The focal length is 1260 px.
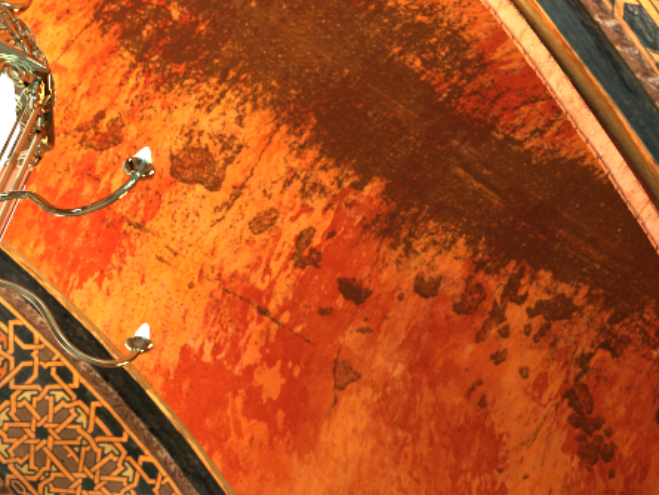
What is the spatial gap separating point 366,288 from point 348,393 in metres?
0.45

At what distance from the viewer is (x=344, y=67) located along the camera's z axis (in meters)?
5.28

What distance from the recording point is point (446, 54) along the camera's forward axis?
17.2 ft

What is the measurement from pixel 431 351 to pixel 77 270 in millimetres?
1465

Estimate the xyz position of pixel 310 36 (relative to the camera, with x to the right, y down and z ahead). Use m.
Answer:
(-0.07, -0.82, 5.21)

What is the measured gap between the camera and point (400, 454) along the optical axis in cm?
534

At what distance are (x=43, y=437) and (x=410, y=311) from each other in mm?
1432

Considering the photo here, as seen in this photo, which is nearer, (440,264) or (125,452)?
(125,452)

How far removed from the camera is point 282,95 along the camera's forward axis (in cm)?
530

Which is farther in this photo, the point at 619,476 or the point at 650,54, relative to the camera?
the point at 619,476

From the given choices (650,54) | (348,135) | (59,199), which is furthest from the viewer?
(348,135)

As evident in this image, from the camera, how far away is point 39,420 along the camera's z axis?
5247mm

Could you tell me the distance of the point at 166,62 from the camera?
517 cm

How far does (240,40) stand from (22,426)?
1.63m

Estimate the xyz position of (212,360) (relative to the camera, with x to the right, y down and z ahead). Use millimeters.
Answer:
(-398, 422, 5080)

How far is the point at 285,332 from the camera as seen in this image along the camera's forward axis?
5315 millimetres

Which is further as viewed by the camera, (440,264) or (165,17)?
(440,264)

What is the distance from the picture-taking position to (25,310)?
16.4ft

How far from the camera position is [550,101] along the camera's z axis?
210 inches

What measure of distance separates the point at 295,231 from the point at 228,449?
0.95m

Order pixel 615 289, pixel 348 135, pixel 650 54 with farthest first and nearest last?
1. pixel 615 289
2. pixel 348 135
3. pixel 650 54

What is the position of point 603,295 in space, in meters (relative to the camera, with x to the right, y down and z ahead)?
(1.24, 0.22, 5.89)

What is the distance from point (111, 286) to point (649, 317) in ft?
7.95
